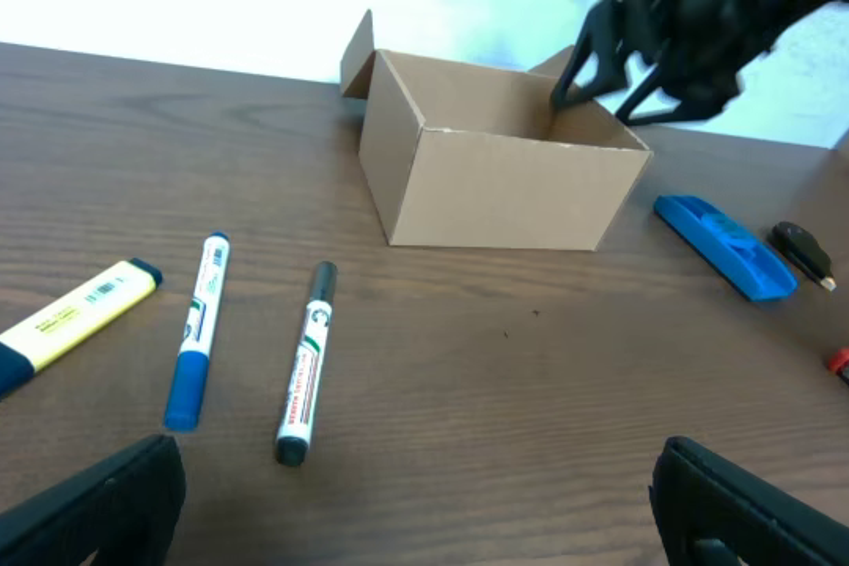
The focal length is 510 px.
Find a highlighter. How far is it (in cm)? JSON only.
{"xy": [3, 363], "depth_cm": 23.1}
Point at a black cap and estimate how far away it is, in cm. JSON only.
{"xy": [293, 447], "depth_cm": 23.8}
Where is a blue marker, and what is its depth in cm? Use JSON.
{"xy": [202, 315], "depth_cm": 27.8}
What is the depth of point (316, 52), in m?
0.561
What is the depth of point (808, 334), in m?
0.439
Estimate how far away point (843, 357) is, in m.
0.397
